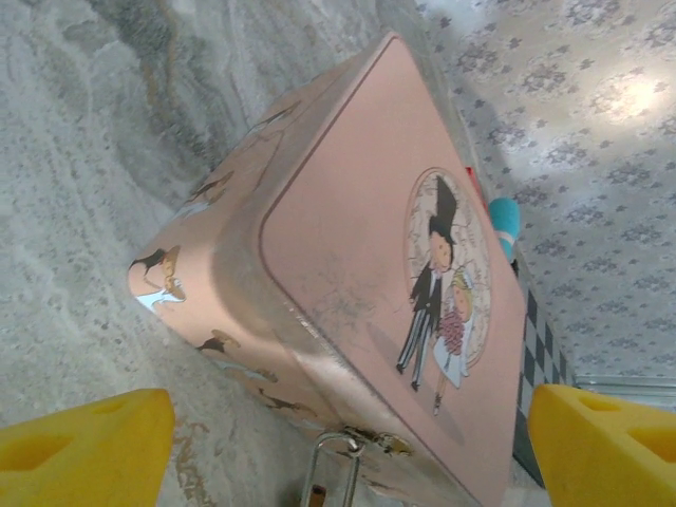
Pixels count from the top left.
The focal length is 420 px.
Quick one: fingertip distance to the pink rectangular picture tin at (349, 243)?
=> ~8.3 cm.
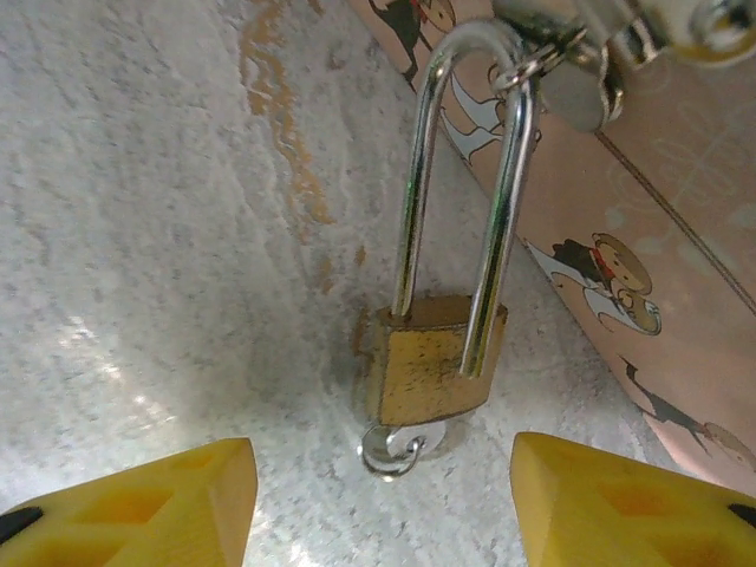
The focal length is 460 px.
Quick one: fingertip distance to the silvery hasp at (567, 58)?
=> ~7.6 cm.
